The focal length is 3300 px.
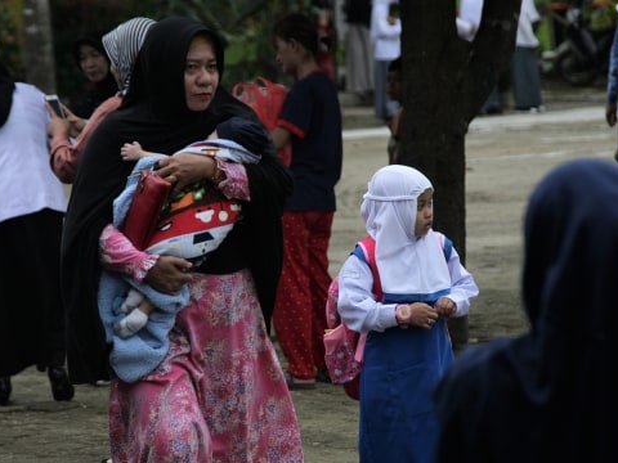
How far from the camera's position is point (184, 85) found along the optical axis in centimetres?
1035

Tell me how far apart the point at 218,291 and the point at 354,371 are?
0.81 meters

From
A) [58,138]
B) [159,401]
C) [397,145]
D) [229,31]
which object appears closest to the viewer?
[159,401]

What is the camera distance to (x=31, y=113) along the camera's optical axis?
15.8 m

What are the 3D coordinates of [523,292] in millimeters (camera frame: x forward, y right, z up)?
(5023, 326, -93)

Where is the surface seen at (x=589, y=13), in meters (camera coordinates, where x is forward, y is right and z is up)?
(49.59, 4.21, 3.28)

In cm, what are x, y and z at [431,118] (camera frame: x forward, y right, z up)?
(1637, 61, 56)

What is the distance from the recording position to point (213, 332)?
10456mm

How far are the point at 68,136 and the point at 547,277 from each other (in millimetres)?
9996

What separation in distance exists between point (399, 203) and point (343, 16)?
3912cm

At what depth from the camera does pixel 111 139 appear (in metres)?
10.5

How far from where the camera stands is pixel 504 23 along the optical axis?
1655cm

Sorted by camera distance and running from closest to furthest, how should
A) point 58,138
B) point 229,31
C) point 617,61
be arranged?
point 58,138 < point 617,61 < point 229,31

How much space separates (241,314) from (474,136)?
27000 millimetres

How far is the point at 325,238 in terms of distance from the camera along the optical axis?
16.3 m

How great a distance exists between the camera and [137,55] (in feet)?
35.1

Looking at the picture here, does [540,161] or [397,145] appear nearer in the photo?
[397,145]

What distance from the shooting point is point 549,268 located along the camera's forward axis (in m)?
4.91

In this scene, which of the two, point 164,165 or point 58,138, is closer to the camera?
point 164,165

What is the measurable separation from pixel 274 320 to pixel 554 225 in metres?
11.4

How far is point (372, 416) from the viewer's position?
425 inches

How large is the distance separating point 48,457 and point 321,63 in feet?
10.6

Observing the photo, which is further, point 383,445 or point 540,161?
point 540,161
